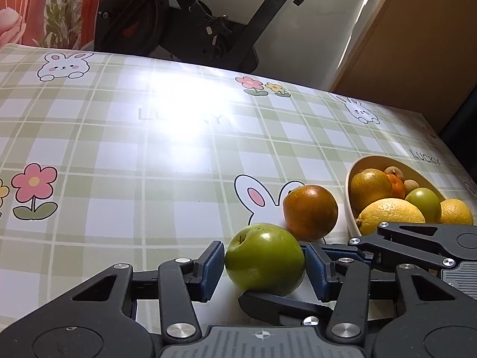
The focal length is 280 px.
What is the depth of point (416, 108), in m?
0.61
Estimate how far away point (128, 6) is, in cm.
81.2
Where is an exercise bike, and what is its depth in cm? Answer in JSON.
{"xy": [137, 19], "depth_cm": 86.0}
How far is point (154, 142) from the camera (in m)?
0.23
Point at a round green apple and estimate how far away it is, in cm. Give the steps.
Location: (263, 257)
Endpoints: (260, 291), (270, 224)
Apparent span = √((270 − 260)² + (291 − 224)²) = 68 px
Physical span ≈ 3.7 cm
Distance = focal length × physical span / apparent span = 280 × 3.7 / 68 = 15.2 cm
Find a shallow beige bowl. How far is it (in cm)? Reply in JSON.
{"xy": [357, 167], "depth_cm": 27.7}
